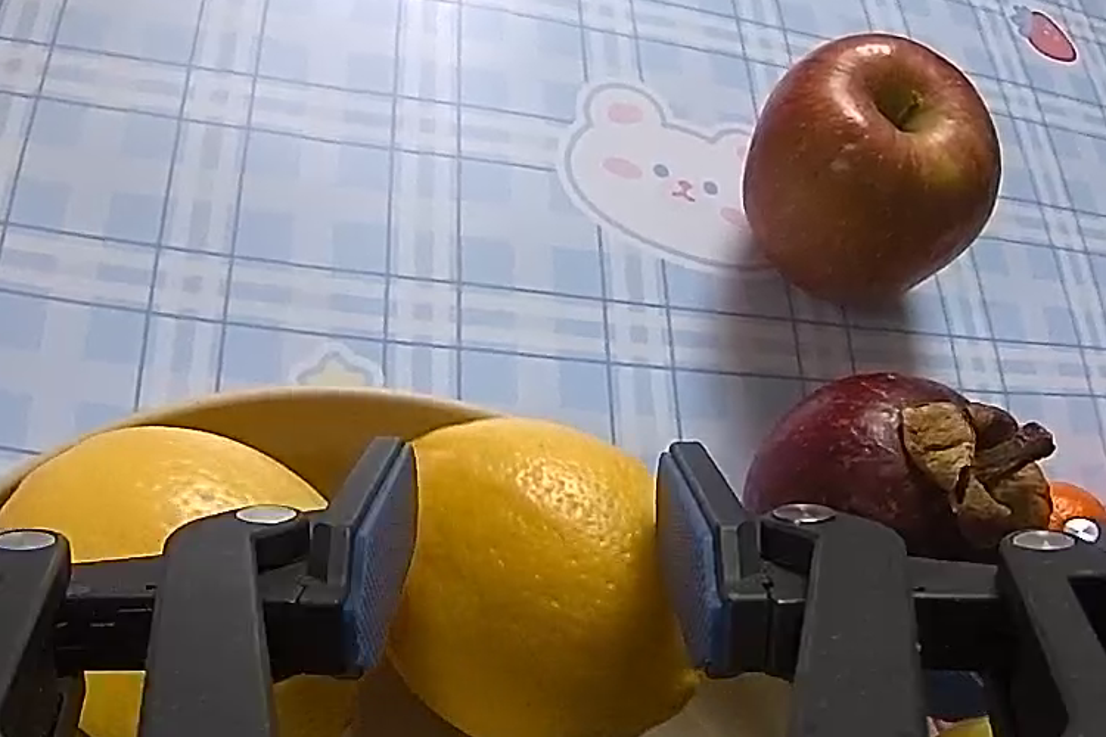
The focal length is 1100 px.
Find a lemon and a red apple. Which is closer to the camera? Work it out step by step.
Lemon: pixel (533, 627), depth ≈ 14.0 cm
Red apple: pixel (876, 161), depth ≈ 23.4 cm
Compare the depths: 14.0 < 23.4
Closer: lemon
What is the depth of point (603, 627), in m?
0.140
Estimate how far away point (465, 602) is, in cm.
14.4
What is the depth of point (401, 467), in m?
0.134
